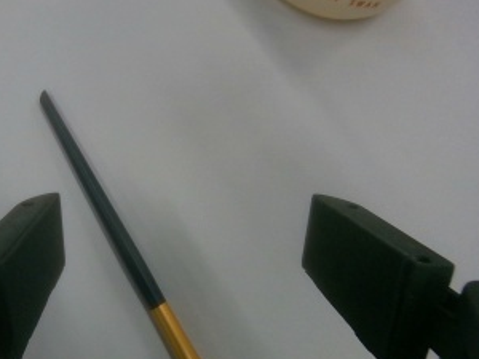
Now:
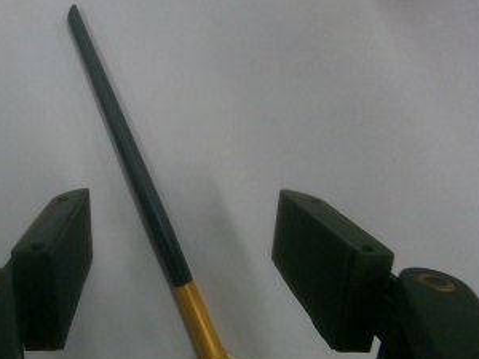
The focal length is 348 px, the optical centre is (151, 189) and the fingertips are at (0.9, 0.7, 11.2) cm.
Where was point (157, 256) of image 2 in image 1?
[128, 278]
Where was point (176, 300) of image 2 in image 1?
[153, 321]
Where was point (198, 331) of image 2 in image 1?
[177, 348]
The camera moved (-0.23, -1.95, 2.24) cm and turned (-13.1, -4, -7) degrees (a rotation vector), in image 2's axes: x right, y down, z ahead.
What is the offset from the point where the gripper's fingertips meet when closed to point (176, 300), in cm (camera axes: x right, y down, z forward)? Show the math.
Match in image 1: (153, 321)
Lens distortion: small
Corrected for the turn = (153, 321) rotated by (13.1, 4, 7) degrees = (166, 237)
Disparity in y = 237 − 300 = -63 px
Pixels from centre = 237 − 189 = 48 px
Depth = (focal length × move down − pixels from centre × move ahead) ÷ disparity = (348 × (-1.95) − 48 × 2.24) ÷ (-63) = (-678.6 − 107.52) ÷ (-63) = -786.12 ÷ (-63) = 12.5 cm
Right of the camera = (x − centre x) × depth ÷ focal length = (176 − 151) × 12.5 ÷ 348 = 0.9 cm
Down from the camera = (y − centre y) × depth ÷ focal length = (300 − 189) × 12.5 ÷ 348 = 4.0 cm
Offset = (right, down, depth) − fingertips = (0.9, 4.0, 12.5) − (0.9, 0.7, 11.2) = (0.0, 3.3, 1.3) cm
Would closing now pinch that exact spot? no
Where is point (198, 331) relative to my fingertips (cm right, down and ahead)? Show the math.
Match in image 1: (177, 348)
Lens distortion: small
Corrected for the turn = (177, 348) rotated by (13.1, 4, 7) degrees = (185, 263)
Disparity in y = 263 − 331 = -68 px
Pixels from centre = 263 − 189 = 74 px
Depth = (focal length × move down − pixels from centre × move ahead) ÷ disparity = (348 × (-1.95) − 74 × 2.24) ÷ (-68) = (-678.6 − 165.76) ÷ (-68) = -844.36 ÷ (-68) = 12.4 cm
Right of the camera = (x − centre x) × depth ÷ focal length = (198 − 151) × 12.4 ÷ 348 = 1.7 cm
Down from the camera = (y − centre y) × depth ÷ focal length = (331 − 189) × 12.4 ÷ 348 = 5.1 cm
Offset = (right, down, depth) − fingertips = (1.7, 5.1, 12.4) − (0.9, 0.7, 11.2) = (0.8, 4.4, 1.2) cm
Would closing now pinch that exact spot? no
